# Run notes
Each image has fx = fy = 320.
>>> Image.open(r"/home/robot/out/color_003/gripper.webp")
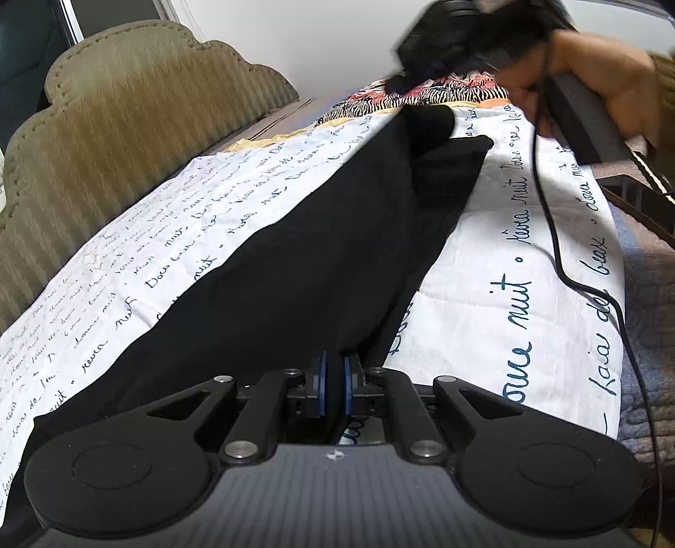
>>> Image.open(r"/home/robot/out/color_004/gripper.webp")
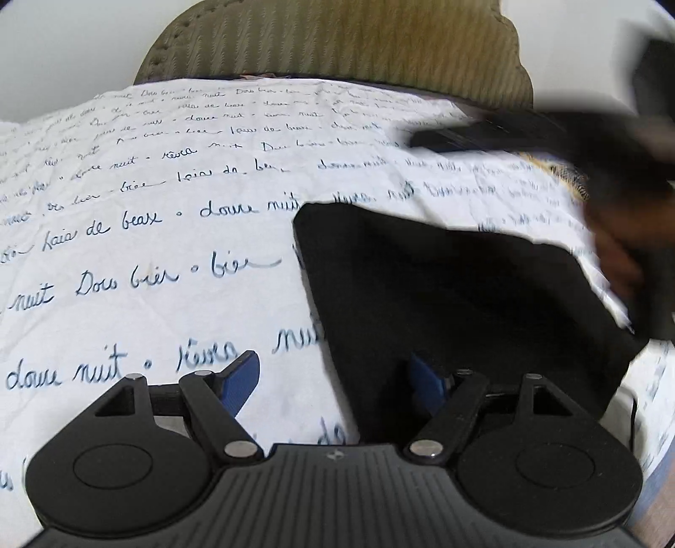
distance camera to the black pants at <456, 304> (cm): 19.8
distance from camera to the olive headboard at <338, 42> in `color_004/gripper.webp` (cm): 88.0
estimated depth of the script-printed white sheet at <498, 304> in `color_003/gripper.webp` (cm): 14.7
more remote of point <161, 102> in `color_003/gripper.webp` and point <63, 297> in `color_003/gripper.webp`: point <161, 102> in `color_003/gripper.webp`
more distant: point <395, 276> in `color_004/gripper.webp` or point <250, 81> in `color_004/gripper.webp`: point <250, 81> in `color_004/gripper.webp`
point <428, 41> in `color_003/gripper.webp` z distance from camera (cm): 16.4
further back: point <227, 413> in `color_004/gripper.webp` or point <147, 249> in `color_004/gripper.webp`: point <147, 249> in `color_004/gripper.webp`
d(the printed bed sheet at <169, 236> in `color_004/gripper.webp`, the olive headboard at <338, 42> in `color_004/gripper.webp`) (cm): 105.2
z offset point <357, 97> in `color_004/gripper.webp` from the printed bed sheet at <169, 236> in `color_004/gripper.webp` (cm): 37.4
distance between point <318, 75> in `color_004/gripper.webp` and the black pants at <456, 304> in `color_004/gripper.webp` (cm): 107.3
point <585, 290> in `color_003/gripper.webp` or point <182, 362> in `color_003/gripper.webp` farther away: point <182, 362> in `color_003/gripper.webp`
